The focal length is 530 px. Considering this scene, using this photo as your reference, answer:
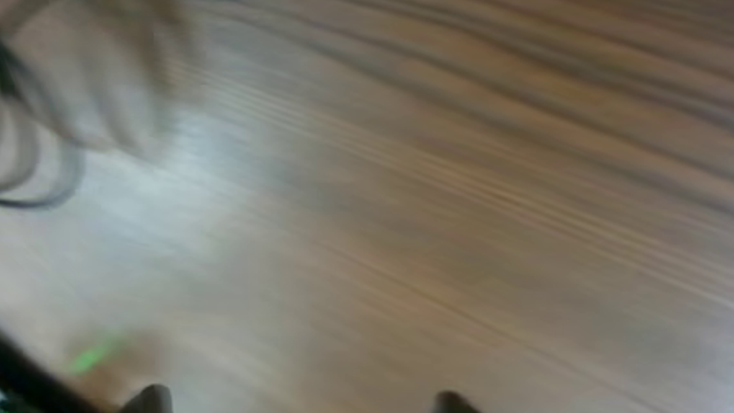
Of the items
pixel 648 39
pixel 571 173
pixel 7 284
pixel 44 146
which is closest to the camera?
pixel 648 39

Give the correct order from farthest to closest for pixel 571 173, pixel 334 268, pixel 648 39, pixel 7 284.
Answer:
1. pixel 7 284
2. pixel 334 268
3. pixel 571 173
4. pixel 648 39

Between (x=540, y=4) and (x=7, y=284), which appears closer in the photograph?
(x=540, y=4)

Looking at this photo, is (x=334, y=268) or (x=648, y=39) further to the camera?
(x=334, y=268)

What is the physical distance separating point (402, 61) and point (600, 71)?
0.055 meters

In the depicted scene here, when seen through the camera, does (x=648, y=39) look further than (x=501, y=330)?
No

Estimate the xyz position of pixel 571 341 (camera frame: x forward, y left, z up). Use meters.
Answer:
(0.183, -0.067, -0.045)

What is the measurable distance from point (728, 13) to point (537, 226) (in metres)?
0.071

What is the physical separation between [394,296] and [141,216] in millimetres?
138

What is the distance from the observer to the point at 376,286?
0.210 metres

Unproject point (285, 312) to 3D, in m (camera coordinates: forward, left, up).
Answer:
(0.240, 0.038, -0.049)

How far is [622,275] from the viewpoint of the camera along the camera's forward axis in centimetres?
16.7

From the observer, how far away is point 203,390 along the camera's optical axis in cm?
30.1

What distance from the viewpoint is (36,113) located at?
0.860 feet

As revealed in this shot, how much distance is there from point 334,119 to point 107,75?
116 millimetres

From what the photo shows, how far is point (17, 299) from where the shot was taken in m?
0.368

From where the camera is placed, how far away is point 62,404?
1.308 feet

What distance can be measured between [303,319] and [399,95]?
0.375ft

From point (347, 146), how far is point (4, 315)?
1.195 ft

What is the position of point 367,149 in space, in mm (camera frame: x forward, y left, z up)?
(186, 1, 20)

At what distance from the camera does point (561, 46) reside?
14.8cm

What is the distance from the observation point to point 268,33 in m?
0.184

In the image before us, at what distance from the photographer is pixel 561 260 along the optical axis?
173 mm
